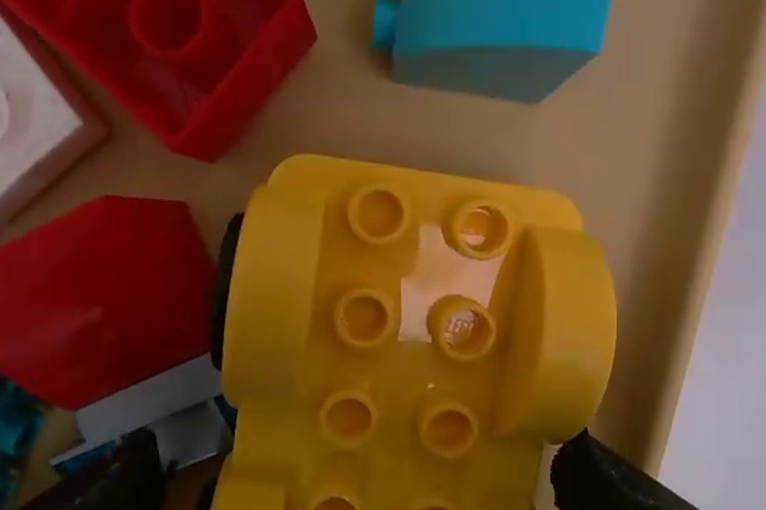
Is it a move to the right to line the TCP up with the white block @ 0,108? No.
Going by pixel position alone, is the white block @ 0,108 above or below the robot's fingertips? Above.
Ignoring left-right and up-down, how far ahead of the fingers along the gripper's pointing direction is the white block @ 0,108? Around 0.029 m.
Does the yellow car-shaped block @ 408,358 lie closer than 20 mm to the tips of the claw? No.
